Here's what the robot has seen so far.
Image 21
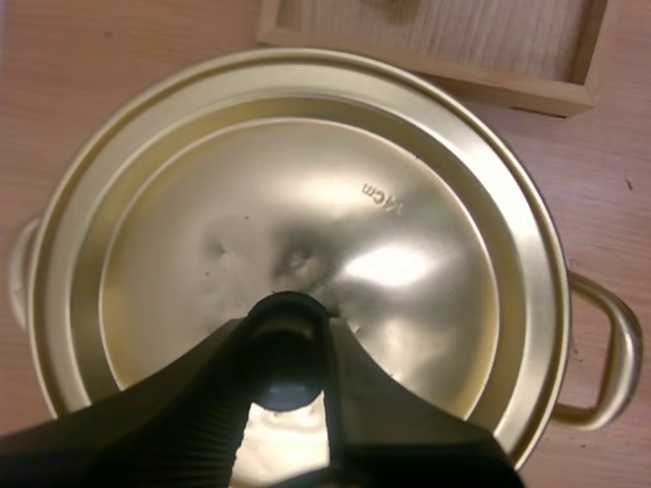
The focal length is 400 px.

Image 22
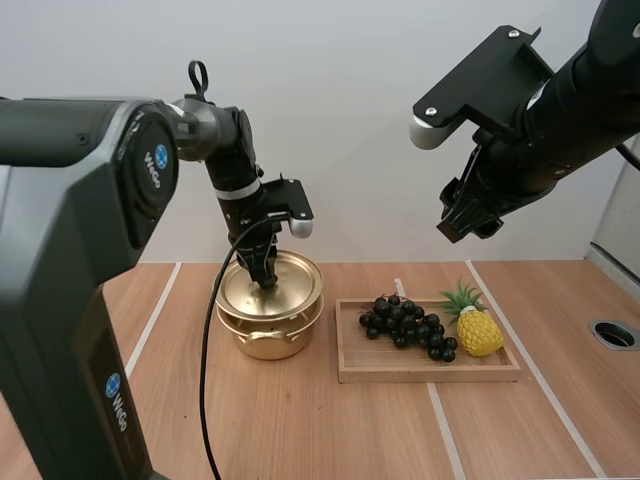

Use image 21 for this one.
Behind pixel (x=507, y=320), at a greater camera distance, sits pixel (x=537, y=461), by 88 mm.
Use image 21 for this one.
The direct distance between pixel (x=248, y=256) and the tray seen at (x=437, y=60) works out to 126 mm.
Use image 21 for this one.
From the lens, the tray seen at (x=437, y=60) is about 182 mm away.
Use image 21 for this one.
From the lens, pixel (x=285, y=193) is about 137 mm away.
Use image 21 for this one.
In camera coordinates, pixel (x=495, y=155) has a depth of 127 mm.
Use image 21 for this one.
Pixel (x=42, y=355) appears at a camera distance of 134 mm.
